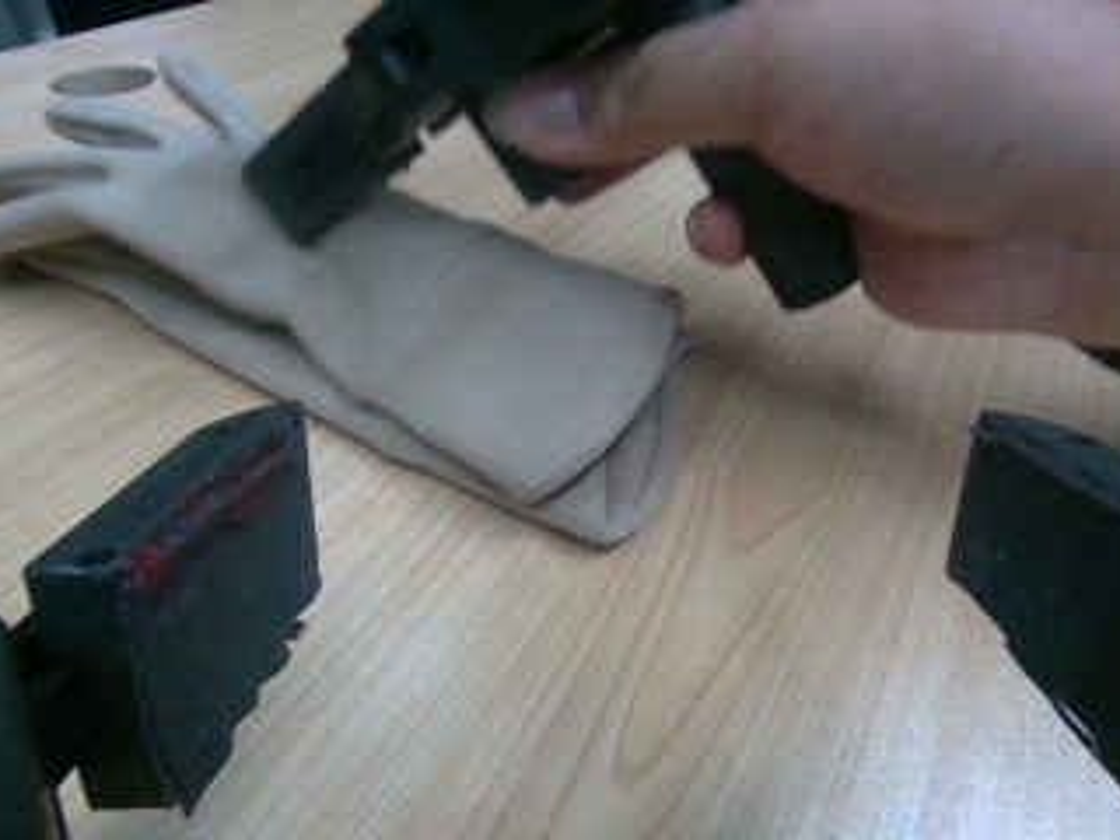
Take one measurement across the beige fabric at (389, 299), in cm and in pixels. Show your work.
Real span ≈ 20.0 cm
Edge pixels: (46, 151), (672, 422)
Span in the image = √((672 − 46)² + (422 − 151)²) = 682 px
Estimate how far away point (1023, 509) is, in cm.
8.3
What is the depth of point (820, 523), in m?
0.178
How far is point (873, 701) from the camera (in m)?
0.145
